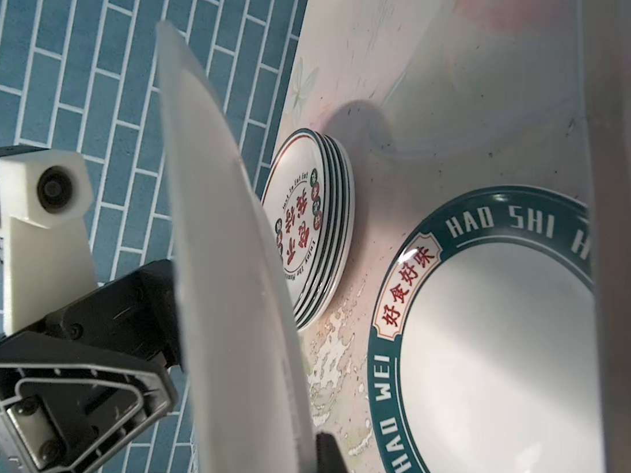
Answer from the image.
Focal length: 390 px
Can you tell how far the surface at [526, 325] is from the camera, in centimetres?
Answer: Its depth is about 20.6 centimetres.
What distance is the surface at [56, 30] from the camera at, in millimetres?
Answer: Its depth is about 547 millimetres.
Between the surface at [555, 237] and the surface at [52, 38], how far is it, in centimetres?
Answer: Estimated: 67.4 centimetres.
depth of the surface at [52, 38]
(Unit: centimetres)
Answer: Approximately 54.8 centimetres.
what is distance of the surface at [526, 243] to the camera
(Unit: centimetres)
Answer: The camera is 20.3 centimetres from the surface at [526, 243].
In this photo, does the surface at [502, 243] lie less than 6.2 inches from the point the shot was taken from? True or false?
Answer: False.
